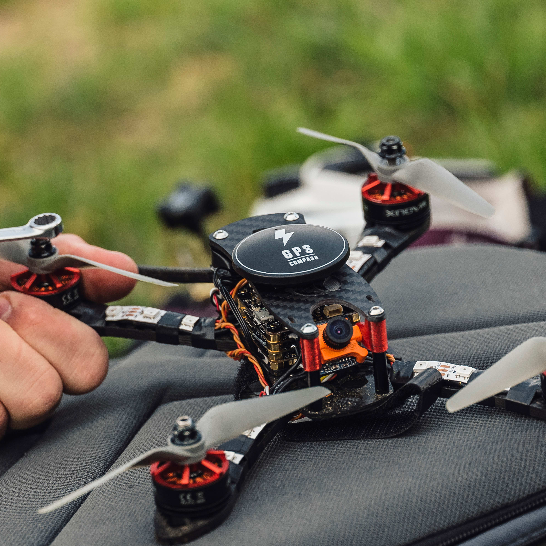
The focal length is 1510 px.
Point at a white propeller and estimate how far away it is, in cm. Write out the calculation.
Position in the image: (209, 434)
Edge pixels: (37, 510), (324, 387)
Apparent size = sqrt((324 - 37)^2 + (510 - 387)^2) = 312 px
True size: about 11.2 cm
Depth = focal length * true size / apparent size = 1510 * 11.2 / 312 = 54.2 cm
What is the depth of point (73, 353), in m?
0.635
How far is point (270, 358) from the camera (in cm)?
58.6
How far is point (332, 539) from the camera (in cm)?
53.0
